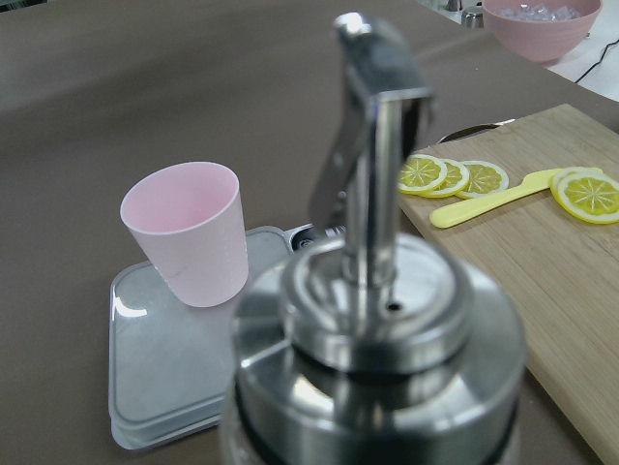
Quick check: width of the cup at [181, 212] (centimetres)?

6.8 cm.

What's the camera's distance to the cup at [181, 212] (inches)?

13.0 in.

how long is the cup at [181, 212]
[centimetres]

10.0 cm.

